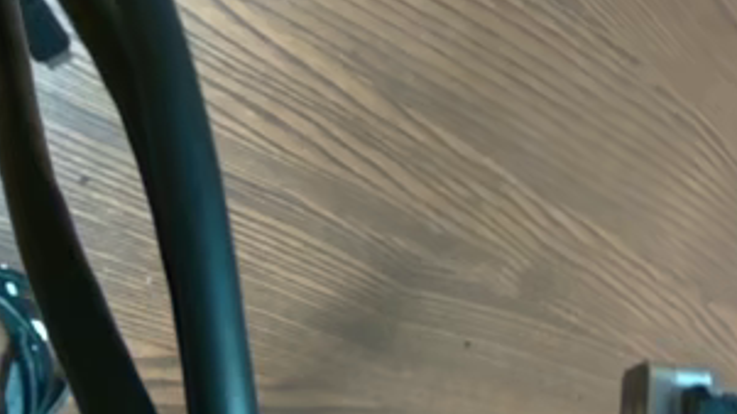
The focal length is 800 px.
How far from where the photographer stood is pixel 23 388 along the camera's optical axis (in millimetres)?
321

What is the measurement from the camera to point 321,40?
0.399 m

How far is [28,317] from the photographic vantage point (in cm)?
31.7

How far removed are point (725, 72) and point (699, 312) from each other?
0.211m

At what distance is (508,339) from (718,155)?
28.5 centimetres

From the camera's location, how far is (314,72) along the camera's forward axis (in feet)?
1.309

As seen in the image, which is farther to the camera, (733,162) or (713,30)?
(733,162)

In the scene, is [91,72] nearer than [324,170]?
Yes

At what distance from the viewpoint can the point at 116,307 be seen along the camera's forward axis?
34.7cm

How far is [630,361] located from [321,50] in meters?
0.421

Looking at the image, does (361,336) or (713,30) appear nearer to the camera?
(361,336)

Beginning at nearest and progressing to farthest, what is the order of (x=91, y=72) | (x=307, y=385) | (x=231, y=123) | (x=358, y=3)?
1. (x=91, y=72)
2. (x=231, y=123)
3. (x=358, y=3)
4. (x=307, y=385)

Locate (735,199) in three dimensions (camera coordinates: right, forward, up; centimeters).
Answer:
(32.3, 75.3, 0.6)

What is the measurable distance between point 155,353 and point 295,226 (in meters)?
0.096

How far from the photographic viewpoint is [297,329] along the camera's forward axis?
0.424 metres

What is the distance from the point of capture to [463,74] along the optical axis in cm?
47.5

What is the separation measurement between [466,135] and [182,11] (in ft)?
0.672

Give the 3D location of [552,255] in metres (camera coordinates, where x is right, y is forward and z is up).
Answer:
(0.125, 0.573, -0.035)

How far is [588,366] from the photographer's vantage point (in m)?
0.637

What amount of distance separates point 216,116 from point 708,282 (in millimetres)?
547

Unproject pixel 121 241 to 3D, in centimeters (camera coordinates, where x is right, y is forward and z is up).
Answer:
(-11.0, 34.2, -1.5)

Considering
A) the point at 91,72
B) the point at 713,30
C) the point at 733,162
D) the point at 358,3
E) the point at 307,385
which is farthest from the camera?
the point at 733,162

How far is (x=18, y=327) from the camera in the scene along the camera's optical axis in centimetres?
31.6
